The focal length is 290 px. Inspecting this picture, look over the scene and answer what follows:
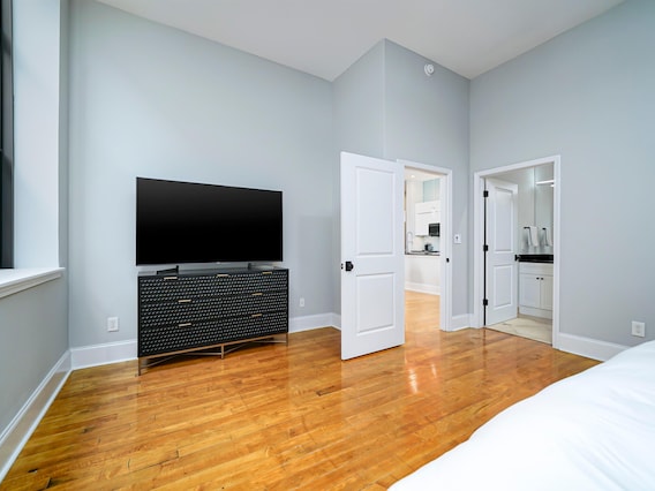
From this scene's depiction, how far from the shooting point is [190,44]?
3.17m

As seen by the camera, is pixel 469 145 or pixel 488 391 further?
pixel 469 145

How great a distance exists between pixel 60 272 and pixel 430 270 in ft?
21.3

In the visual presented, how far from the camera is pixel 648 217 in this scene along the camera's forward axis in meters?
2.55

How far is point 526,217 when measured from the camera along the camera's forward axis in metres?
5.02

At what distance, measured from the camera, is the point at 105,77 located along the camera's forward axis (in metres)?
2.80

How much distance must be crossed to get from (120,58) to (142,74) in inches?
8.2

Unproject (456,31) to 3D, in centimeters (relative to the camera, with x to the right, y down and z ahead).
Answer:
(139, -231, 311)

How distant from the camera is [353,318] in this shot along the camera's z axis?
2.94 m

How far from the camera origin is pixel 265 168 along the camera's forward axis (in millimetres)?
3578

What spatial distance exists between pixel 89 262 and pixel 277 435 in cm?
237

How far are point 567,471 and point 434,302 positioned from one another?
5419 mm

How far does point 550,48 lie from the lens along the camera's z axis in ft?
10.5

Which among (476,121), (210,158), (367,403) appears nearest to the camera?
(367,403)

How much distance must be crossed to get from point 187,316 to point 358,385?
1.67m

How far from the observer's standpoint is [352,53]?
3.50 meters

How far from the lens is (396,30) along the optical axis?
311 centimetres

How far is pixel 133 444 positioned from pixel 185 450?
13.0 inches

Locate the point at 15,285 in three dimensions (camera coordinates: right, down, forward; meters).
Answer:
(-1.71, 0.22, 1.63)

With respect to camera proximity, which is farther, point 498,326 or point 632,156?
point 498,326

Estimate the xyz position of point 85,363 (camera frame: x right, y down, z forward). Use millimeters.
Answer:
(-2213, 1086, 2706)

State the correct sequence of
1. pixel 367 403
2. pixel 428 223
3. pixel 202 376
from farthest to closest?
pixel 428 223 → pixel 202 376 → pixel 367 403
